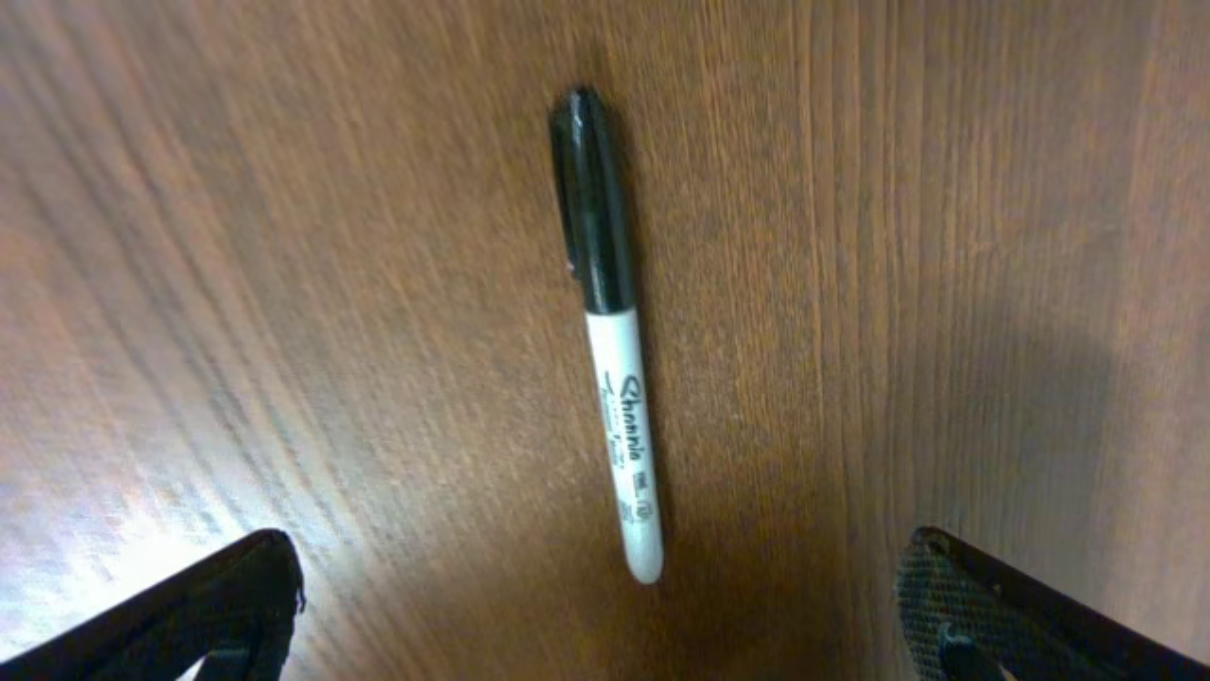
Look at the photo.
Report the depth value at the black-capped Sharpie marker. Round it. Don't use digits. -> Fourteen centimetres.
